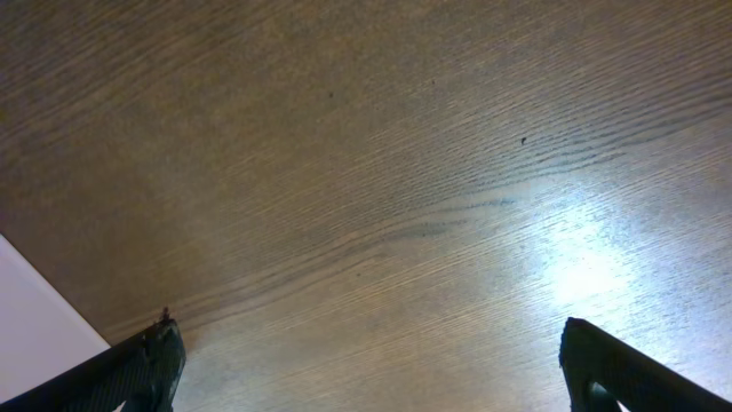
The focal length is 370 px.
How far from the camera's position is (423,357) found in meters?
0.307

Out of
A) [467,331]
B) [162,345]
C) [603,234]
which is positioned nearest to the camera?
[162,345]

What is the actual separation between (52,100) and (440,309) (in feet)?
0.996

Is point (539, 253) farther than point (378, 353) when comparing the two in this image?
No

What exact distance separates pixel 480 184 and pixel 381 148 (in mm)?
73

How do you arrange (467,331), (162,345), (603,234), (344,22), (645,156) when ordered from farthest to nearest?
1. (467,331)
2. (603,234)
3. (645,156)
4. (344,22)
5. (162,345)

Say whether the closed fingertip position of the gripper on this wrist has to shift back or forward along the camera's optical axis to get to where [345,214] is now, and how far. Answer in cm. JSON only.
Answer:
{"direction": "forward", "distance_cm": 16.6}

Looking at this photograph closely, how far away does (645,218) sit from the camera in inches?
10.24

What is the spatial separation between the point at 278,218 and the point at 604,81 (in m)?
0.228

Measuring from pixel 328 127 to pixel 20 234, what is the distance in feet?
0.791

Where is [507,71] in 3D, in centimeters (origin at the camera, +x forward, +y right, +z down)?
(22.6, 8.8, -8.1)

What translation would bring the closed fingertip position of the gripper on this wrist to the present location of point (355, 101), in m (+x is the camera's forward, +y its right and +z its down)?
(0.138, -0.005, -0.100)

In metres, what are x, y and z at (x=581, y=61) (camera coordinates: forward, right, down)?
(0.223, 0.133, -0.087)

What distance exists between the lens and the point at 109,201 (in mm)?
259

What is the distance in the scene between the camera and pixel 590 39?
21.9 centimetres

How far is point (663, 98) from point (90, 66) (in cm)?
35.7

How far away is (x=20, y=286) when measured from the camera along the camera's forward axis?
28.3 cm

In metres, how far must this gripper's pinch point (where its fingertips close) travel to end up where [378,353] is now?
0.229

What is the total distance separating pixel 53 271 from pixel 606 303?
1.401 ft

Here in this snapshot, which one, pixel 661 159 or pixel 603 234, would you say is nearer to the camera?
pixel 661 159

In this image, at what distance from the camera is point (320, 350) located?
12.01 inches

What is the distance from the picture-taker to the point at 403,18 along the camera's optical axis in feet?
0.709

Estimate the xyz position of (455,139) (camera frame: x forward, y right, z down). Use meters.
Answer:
(0.241, 0.060, -0.043)

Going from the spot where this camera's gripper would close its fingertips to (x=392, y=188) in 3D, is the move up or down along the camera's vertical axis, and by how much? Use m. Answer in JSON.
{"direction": "up", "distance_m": 0.046}

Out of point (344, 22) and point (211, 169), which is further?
point (211, 169)

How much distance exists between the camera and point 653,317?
29.0 cm

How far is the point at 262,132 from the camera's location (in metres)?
0.240
